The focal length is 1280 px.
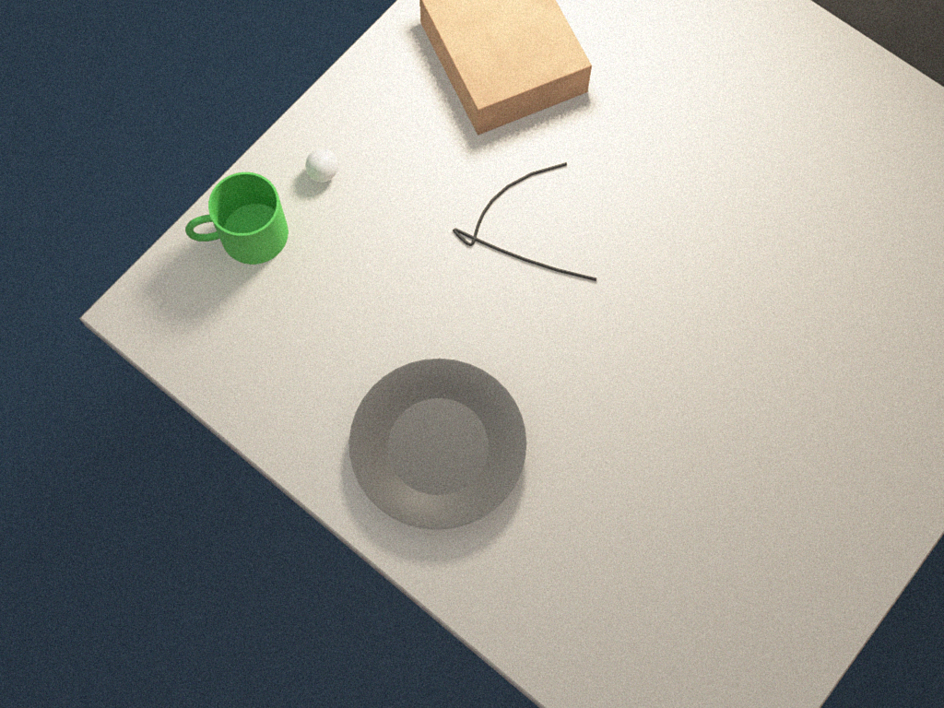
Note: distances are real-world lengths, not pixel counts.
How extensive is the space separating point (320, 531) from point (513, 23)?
3.190 feet

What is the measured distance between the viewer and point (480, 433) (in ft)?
5.12

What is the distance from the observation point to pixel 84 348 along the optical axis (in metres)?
2.34

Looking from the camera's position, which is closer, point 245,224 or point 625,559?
point 625,559

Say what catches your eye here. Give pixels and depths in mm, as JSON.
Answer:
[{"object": "plate", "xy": [437, 443], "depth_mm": 1558}]

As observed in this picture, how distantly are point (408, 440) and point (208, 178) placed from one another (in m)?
1.09

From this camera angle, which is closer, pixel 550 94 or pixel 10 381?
pixel 550 94

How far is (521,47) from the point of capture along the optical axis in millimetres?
1675

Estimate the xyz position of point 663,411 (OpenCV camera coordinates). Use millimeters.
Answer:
(235, 71, 1577)

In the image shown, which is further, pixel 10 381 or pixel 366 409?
pixel 10 381

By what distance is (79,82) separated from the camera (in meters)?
2.53

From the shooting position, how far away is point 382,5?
2595mm

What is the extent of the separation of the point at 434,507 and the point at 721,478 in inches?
13.67

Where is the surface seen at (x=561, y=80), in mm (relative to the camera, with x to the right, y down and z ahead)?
(117, -355, 1669)

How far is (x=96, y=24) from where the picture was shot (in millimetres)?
2577

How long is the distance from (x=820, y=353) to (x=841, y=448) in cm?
12.3

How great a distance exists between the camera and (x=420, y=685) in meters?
2.14

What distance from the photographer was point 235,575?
7.227ft
